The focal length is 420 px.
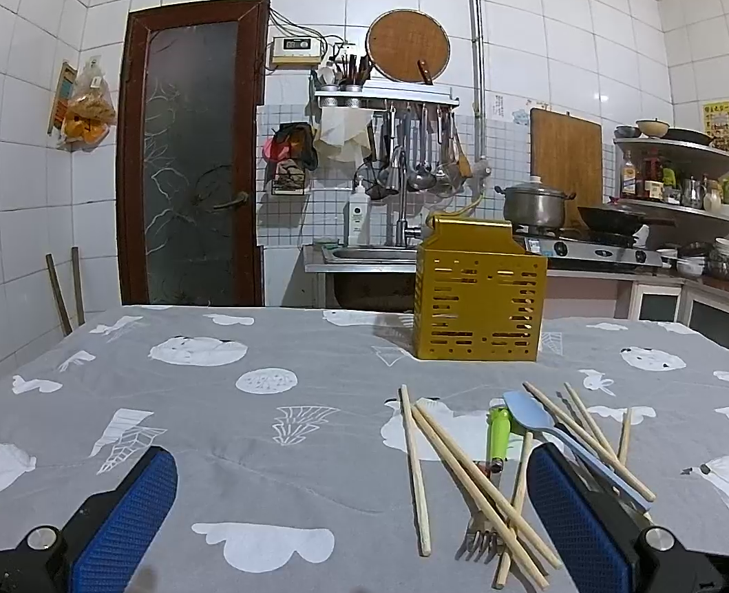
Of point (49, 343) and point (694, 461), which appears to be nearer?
point (694, 461)

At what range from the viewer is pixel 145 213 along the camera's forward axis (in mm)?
1646

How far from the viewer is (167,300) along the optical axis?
1745 millimetres

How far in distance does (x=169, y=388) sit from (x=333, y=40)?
169.3cm

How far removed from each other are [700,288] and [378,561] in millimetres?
1776

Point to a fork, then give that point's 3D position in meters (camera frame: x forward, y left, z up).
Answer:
(480,532), at (0.210, -0.068, -0.133)

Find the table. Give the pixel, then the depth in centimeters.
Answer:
[5, 512], 17.1 centimeters

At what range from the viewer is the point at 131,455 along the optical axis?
262 mm

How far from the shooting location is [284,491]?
0.805 feet

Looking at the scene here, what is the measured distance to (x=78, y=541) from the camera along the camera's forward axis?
57 millimetres

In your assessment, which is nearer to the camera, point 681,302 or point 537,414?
point 537,414

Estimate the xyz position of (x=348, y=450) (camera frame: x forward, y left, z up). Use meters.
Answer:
(0.297, 0.011, -0.112)

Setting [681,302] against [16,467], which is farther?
[681,302]

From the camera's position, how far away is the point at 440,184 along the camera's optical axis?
1.705 m

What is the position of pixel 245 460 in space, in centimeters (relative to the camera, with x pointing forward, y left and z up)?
(27.5, 8.3, -11.4)

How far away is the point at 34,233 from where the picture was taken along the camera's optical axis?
4.164 ft

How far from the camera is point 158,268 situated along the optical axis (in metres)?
1.707

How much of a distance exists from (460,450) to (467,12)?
2029mm

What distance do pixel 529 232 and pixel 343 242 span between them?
743mm

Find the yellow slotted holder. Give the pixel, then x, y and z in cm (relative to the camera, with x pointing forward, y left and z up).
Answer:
[481,299], at (48.1, -13.5, -0.2)
